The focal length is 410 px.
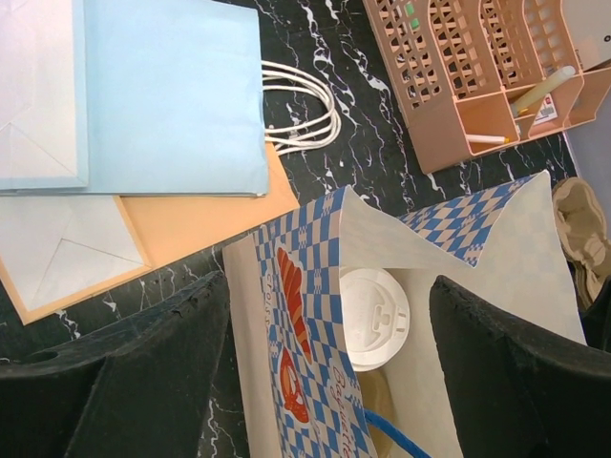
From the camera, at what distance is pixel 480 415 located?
9.5 cm

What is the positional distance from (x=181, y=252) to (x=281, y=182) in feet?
0.410

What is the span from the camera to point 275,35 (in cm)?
47.5

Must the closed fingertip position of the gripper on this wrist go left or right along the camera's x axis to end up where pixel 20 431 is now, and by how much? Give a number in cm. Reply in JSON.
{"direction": "left", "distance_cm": 4.6}

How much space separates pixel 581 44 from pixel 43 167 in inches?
26.16

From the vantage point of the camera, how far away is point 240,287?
378mm

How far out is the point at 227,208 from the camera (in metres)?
0.423

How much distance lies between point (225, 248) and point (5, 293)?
18.1 centimetres

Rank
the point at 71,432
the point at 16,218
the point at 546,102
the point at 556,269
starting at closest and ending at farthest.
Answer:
the point at 71,432
the point at 556,269
the point at 16,218
the point at 546,102

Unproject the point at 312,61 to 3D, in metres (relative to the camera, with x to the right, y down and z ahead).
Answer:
(0.009, -0.197, 0.488)

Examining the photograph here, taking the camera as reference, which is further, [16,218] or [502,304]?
[16,218]

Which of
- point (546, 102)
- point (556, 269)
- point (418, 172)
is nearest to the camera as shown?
point (556, 269)

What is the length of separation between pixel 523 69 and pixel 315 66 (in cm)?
28.0

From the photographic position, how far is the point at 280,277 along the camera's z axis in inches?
10.19

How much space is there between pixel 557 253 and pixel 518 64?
42.8 cm

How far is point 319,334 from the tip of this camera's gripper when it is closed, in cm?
5.8

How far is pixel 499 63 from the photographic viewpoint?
557 millimetres

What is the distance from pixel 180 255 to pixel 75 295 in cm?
9.2

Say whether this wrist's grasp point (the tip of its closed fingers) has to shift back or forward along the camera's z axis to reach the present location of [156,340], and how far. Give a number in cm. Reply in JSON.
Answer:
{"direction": "back", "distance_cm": 5.8}

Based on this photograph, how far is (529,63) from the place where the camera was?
0.517 m

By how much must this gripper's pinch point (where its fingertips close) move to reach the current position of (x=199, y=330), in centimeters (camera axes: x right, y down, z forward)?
(-3.8, 1.0, -3.0)

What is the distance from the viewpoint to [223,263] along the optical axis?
0.419 meters

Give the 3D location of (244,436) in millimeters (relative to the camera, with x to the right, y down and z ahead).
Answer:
(-59, 202, 403)

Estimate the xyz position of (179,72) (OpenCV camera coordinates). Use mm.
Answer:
(-122, -153, 413)

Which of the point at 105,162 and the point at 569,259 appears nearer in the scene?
the point at 105,162

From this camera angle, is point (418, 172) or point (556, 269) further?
point (418, 172)

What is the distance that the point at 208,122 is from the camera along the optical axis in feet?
1.362
